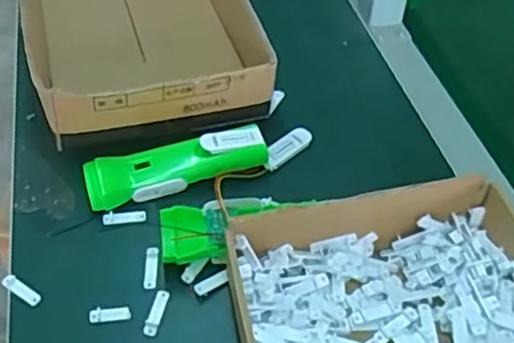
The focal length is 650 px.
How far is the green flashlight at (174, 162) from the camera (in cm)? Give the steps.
Edge pixels: (86, 190), (267, 145)
True size ≈ 16.8 cm
Size in pixels = √((267 − 86)² + (190 − 145)²) = 187 px
Depth = focal length × true size ÷ size in pixels = 650 × 16.8 ÷ 187 = 58.4 cm
